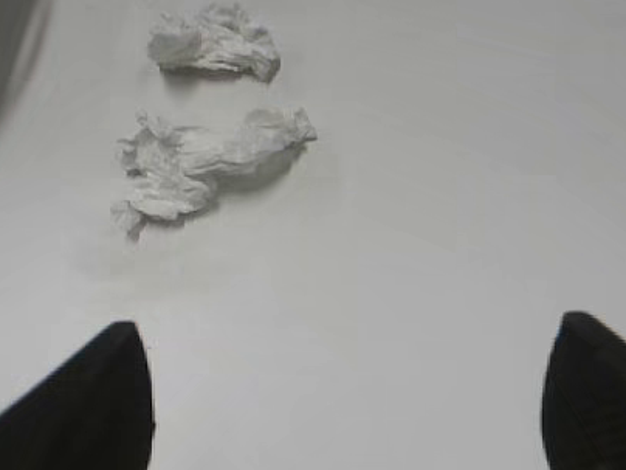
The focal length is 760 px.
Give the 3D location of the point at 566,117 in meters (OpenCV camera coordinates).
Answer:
(0.124, -0.058, 0.366)

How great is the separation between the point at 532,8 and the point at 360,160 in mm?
134

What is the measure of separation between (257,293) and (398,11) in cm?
17.2

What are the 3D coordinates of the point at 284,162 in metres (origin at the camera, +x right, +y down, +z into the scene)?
(-0.013, -0.034, 0.353)

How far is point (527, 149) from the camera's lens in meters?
0.358

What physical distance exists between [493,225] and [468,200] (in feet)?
0.053

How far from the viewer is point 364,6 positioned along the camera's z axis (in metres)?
0.396

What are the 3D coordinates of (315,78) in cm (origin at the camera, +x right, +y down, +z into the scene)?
(0.1, -7.7, 37.5)

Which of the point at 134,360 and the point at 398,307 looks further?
the point at 398,307

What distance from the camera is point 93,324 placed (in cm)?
31.8

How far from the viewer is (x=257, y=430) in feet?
0.978

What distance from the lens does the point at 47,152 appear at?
1.160 ft

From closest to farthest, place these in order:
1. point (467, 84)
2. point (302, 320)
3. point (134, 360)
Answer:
point (134, 360) → point (302, 320) → point (467, 84)

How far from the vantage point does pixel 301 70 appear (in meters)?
0.377

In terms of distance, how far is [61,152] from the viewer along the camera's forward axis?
0.354m

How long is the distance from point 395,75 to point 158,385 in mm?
186

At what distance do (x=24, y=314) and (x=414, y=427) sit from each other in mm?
164

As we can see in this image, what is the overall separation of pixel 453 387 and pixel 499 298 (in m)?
0.045

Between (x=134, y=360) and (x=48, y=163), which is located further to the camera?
(x=48, y=163)

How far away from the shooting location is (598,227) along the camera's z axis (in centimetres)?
33.9

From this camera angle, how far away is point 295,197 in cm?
34.5

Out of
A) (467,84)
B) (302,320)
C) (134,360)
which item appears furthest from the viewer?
(467,84)

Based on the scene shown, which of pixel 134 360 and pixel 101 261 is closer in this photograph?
pixel 134 360
